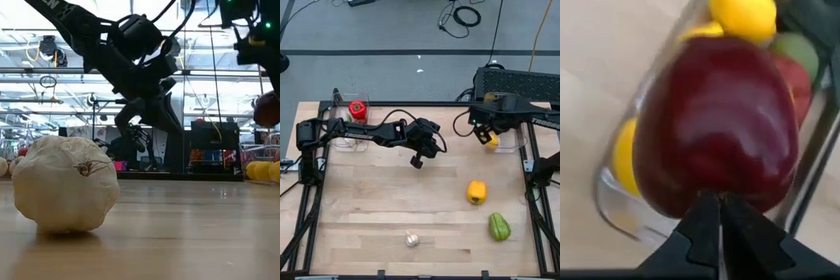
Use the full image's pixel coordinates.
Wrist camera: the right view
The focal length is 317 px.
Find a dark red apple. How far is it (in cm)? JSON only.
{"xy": [716, 124], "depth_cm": 11.0}
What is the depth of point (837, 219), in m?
0.412
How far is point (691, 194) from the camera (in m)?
0.116
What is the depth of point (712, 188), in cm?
11.2
